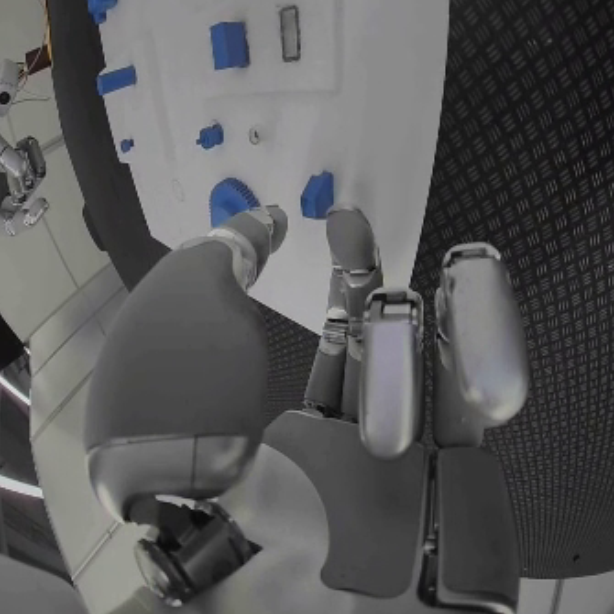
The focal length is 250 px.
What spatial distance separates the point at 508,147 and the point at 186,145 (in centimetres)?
24.1

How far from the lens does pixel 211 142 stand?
15.8 cm

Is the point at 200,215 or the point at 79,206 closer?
the point at 200,215

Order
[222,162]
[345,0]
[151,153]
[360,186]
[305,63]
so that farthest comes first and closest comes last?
[151,153] → [222,162] → [360,186] → [305,63] → [345,0]

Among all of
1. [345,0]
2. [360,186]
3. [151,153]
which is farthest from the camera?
[151,153]

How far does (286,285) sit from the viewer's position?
216 millimetres

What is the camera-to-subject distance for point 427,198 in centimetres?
12.0

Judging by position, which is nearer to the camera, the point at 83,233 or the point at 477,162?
the point at 477,162

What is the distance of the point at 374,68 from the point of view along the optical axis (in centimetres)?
9.2

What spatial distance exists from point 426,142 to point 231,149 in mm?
138

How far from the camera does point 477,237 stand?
0.114 m

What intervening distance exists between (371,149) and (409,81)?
0.116ft

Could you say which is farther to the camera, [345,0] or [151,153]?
[151,153]

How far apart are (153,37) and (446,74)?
23.3cm

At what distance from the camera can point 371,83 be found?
9.7cm

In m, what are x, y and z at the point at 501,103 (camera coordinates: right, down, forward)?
(0.090, -0.070, 0.075)

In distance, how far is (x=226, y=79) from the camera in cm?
12.7

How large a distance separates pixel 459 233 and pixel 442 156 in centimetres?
3.5

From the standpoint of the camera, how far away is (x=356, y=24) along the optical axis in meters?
0.083

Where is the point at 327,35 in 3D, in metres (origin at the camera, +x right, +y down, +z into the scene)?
(0.011, -0.101, 0.087)

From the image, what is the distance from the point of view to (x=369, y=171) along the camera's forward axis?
0.407 feet

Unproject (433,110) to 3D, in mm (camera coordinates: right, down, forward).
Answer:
(59, -70, 90)

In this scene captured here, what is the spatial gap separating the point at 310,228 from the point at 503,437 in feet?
0.729
